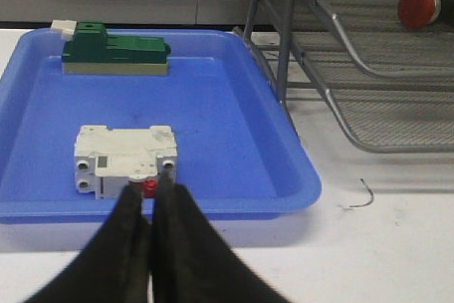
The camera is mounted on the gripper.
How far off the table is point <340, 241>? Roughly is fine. 0 cm
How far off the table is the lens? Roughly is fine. 25 cm
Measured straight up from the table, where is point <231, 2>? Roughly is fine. 4 cm
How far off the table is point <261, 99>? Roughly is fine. 3 cm
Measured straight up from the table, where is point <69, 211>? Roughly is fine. 3 cm
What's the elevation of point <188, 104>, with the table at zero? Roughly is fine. 0 cm
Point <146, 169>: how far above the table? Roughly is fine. 4 cm
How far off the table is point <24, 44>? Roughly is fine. 3 cm
